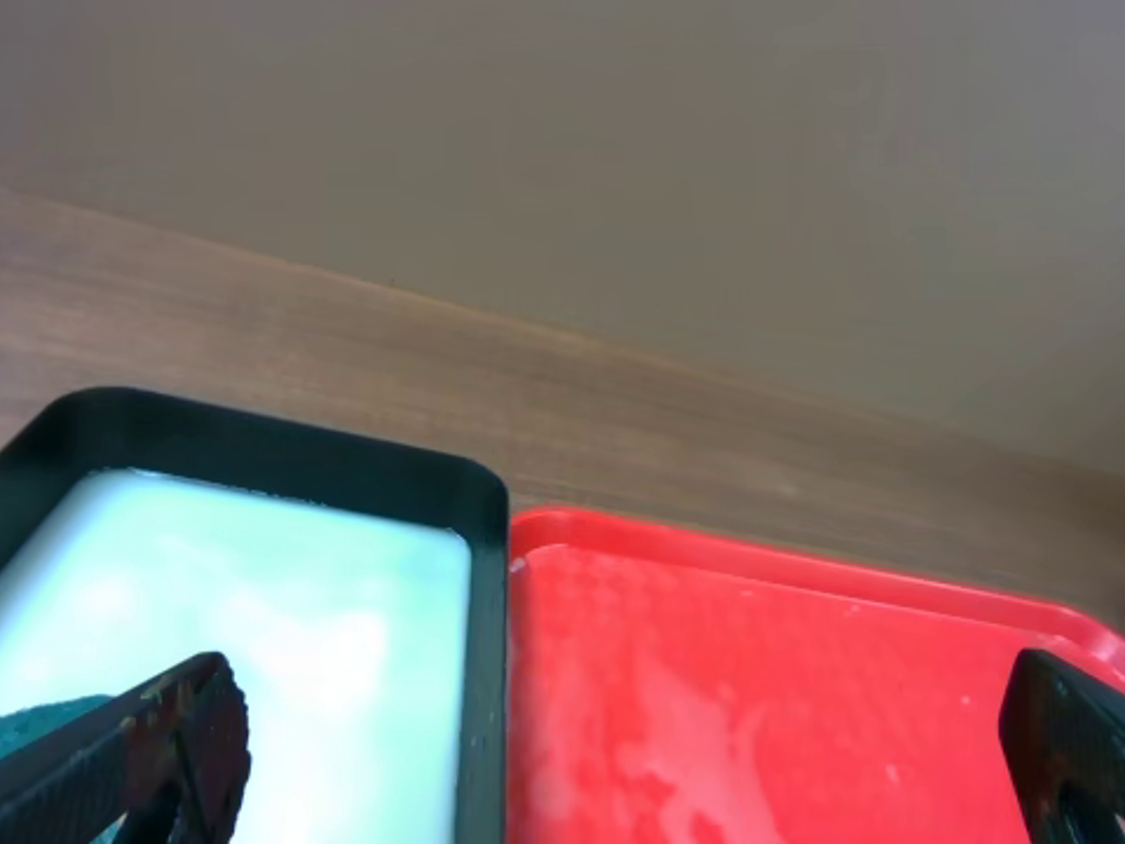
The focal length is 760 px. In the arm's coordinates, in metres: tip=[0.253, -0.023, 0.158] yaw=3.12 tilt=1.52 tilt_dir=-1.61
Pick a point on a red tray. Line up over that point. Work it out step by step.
Red tray: at (755, 688)
Spot straight below the gripper: below the picture
Gap right in the picture ≈ 0.124 m
Gap up in the picture ≈ 0.179 m
Picture right, in the arm's axes = (cos(yaw), sin(yaw)) = (cos(3.12), sin(3.12)) = (-1.000, 0.022)
Picture up, in the arm's axes = (-sin(yaw), cos(yaw)) = (-0.022, -1.000)
Move = gap right × picture right + gap up × picture up = 0.124 × (-1.000, 0.022) + 0.179 × (-0.022, -1.000) = (-0.128, -0.176) m
New position = tip + move = (0.253, -0.023) + (-0.128, -0.176) = (0.125, -0.199) m
Distance to move = √((-0.128)² + (-0.176)²) = 0.218 m
Lined up to begin with (within 0.02 m)? 0.218 ≥ 0.02, so no
